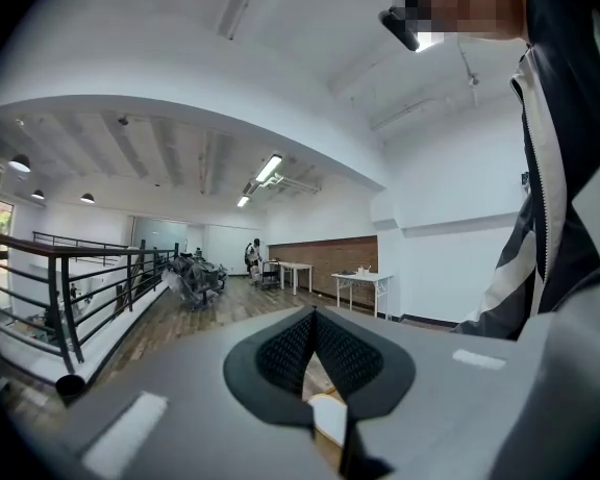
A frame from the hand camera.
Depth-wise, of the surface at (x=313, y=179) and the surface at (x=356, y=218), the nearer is the surface at (x=356, y=218).
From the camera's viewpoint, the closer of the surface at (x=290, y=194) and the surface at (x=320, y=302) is the surface at (x=320, y=302).
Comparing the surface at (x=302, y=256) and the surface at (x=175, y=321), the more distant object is the surface at (x=302, y=256).
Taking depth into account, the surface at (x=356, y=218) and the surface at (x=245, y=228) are 15 feet apart.
